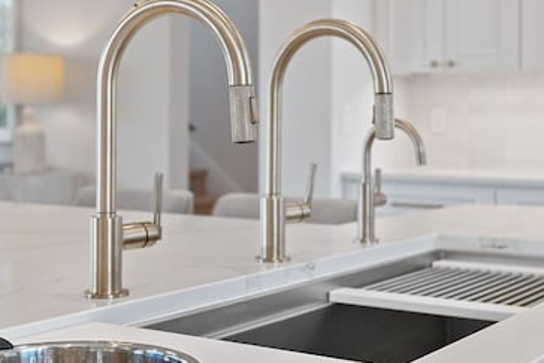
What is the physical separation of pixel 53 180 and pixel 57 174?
136 millimetres

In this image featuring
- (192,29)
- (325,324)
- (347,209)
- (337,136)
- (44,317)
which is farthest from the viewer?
(192,29)

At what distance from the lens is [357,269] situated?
164cm

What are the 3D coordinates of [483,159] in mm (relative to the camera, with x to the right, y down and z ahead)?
(977, -103, 4399)

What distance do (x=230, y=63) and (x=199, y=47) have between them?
6.11m

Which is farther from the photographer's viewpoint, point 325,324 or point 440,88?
point 440,88

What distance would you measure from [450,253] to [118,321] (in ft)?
3.06

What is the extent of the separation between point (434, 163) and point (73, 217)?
2.57 metres

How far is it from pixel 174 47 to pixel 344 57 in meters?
1.38

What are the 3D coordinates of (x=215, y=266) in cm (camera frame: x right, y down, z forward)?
(-9, 13, 151)

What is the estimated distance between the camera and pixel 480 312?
1.41m

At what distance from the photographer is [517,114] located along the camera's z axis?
4.29m

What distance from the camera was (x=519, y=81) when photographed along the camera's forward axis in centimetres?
427

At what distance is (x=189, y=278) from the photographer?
1397 mm

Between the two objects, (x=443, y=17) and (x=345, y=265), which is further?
(x=443, y=17)

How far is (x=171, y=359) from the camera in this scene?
0.98m

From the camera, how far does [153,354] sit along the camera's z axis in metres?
1.00

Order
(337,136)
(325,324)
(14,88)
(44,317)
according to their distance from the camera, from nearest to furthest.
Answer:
(44,317), (325,324), (337,136), (14,88)

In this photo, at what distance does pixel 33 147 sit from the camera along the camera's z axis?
212 inches

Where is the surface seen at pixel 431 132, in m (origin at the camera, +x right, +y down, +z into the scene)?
(0.76, -0.23, 4.53)

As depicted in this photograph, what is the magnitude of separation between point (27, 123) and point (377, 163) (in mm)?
2173

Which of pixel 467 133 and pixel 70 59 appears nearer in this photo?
pixel 467 133

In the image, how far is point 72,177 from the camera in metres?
5.24
